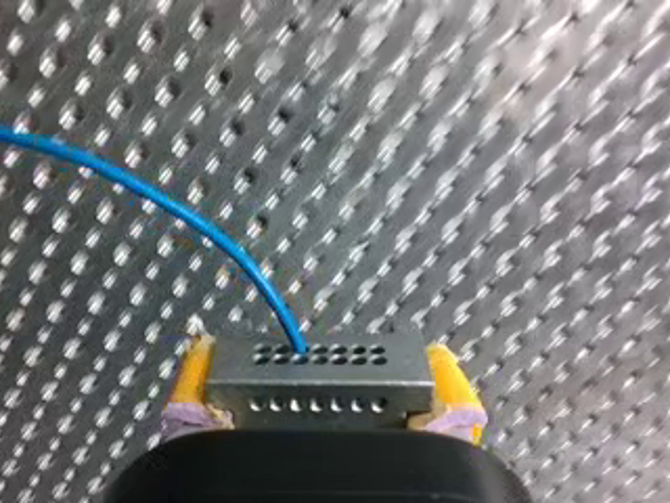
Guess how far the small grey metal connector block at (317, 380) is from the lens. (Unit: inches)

approx. 4.8 inches

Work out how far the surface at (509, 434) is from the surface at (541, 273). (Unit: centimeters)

approx. 8.8 centimeters

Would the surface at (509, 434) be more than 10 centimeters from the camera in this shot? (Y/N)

Y

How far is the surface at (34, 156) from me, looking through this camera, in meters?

approx. 0.254 meters

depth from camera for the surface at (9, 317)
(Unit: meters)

approx. 0.285 meters

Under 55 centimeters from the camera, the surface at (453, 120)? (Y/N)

Y

